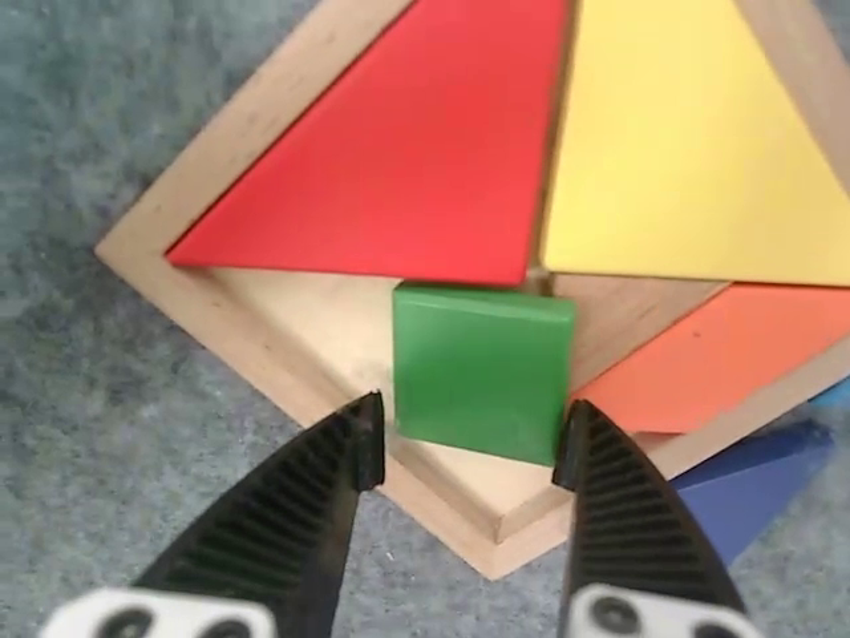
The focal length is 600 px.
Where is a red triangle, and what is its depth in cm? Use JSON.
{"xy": [412, 148], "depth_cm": 10.3}
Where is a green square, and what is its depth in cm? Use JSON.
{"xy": [486, 372], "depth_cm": 11.8}
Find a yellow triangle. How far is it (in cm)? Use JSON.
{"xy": [676, 148], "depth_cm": 10.3}
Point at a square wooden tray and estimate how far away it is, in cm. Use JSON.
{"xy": [266, 332], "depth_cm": 12.7}
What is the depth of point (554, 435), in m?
0.12
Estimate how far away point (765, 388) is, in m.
0.13
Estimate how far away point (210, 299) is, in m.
0.12
